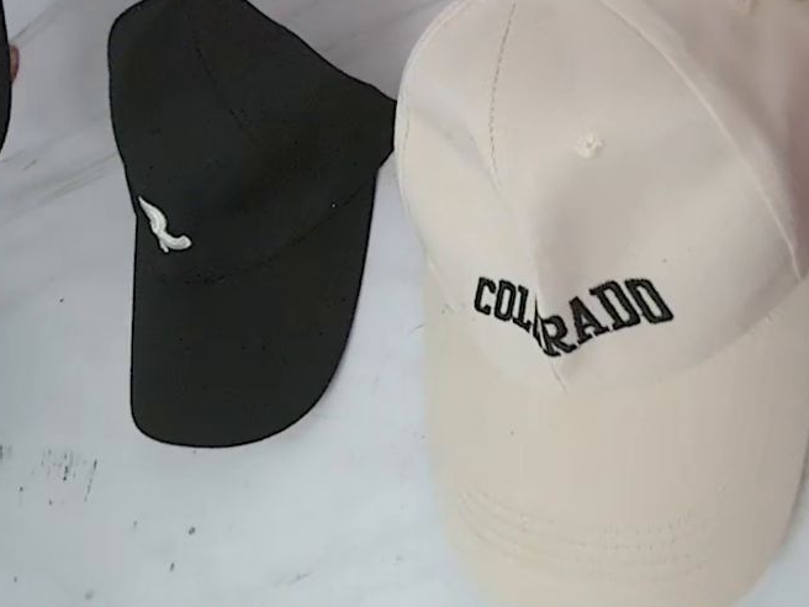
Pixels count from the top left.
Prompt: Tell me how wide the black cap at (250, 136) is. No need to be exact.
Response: 11 cm

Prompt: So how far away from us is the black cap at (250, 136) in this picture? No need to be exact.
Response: 37 cm

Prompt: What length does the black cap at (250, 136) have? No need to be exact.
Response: 20 cm

